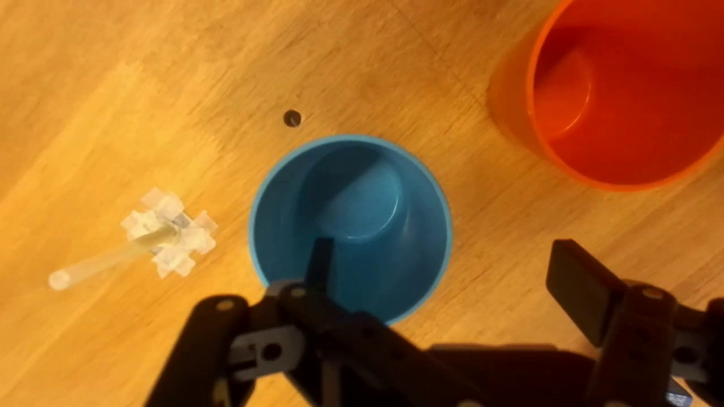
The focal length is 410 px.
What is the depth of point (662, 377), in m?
0.078
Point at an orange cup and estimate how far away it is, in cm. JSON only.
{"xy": [607, 89], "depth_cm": 21.3}
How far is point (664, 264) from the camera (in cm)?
24.9
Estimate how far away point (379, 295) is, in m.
0.190
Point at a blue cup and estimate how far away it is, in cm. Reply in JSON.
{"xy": [348, 191], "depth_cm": 24.0}
